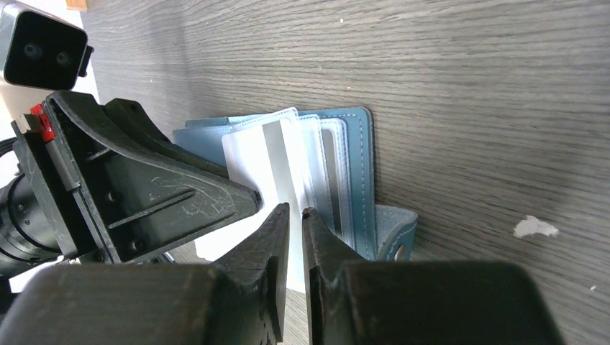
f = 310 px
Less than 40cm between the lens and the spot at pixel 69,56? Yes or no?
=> Yes
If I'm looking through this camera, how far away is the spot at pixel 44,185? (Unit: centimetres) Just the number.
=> 15.8
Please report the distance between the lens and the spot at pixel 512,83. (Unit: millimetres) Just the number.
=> 85
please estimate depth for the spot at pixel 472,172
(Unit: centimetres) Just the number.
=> 9.8
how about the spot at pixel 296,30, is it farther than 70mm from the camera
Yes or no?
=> Yes
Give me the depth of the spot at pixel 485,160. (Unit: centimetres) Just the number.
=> 9.5
